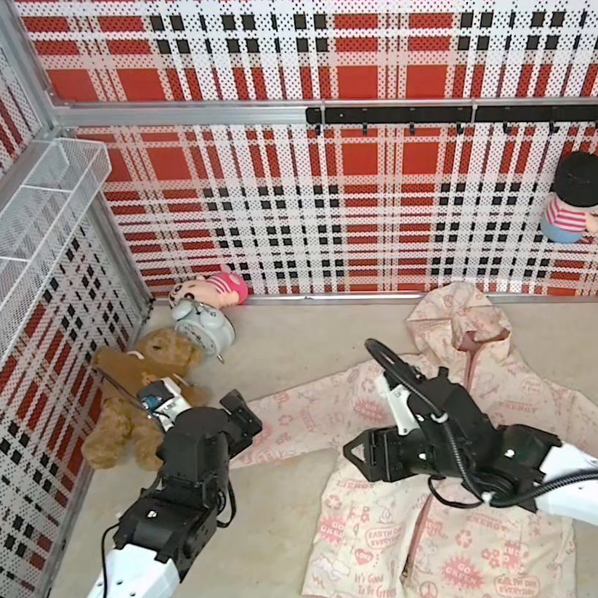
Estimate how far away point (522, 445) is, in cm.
56.6
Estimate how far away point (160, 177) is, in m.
1.035
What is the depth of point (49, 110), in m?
0.886
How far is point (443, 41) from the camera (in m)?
0.842
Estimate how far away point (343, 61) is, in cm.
87.0
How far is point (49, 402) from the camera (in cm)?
92.7
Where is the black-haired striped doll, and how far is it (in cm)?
(583, 181), 94.2 cm
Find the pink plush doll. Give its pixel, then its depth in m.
(220, 290), 1.177 m
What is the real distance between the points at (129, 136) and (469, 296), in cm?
74.9
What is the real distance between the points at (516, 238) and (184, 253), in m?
0.739
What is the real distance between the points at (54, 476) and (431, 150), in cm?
90.2
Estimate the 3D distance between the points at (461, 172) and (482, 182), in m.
0.047
